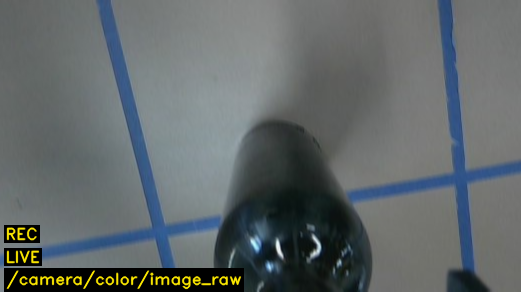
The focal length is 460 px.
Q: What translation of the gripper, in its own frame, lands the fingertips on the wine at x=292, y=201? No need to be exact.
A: left 0.00 m, up 0.02 m, forward 0.05 m
